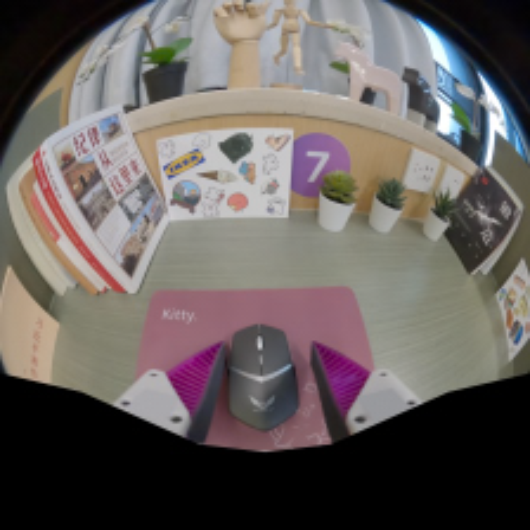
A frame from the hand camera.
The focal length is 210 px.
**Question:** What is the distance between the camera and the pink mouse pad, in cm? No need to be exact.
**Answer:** 22 cm

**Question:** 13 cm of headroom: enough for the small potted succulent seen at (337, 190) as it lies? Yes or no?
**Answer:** Yes

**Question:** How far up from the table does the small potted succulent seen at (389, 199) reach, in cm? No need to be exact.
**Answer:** 9 cm

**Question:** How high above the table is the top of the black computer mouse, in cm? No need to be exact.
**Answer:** 4 cm

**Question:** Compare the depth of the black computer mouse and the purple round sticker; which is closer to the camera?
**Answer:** The black computer mouse

